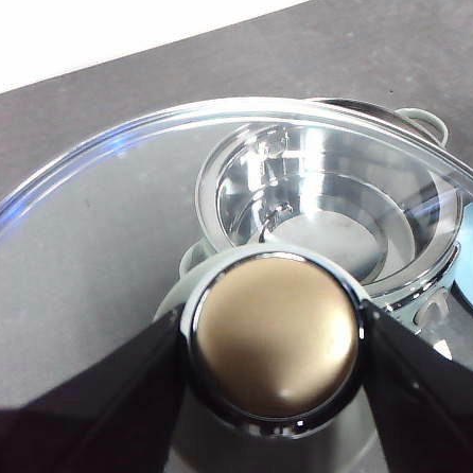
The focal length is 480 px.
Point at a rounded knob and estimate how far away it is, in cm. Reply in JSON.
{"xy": [277, 329], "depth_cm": 10.7}
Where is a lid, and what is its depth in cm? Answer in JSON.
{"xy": [67, 270], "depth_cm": 55.7}
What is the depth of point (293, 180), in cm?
50.2
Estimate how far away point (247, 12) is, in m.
0.86
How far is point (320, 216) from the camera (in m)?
0.52
